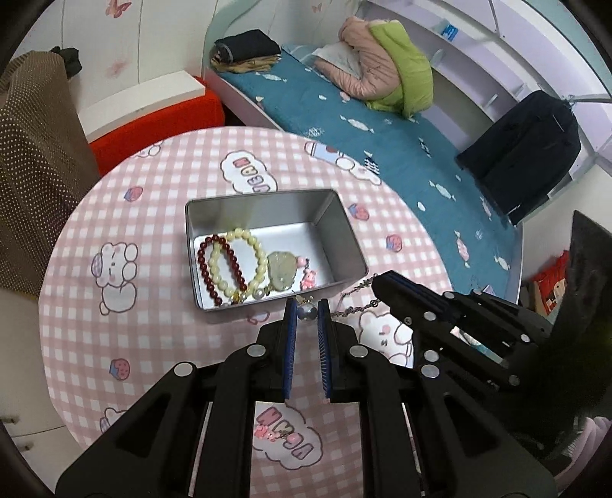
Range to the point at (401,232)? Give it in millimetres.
That's 332 mm.
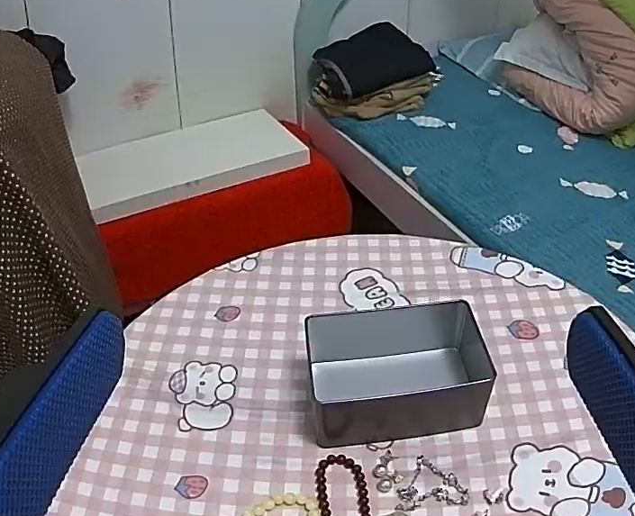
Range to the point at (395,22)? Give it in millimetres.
That's 1691 mm.
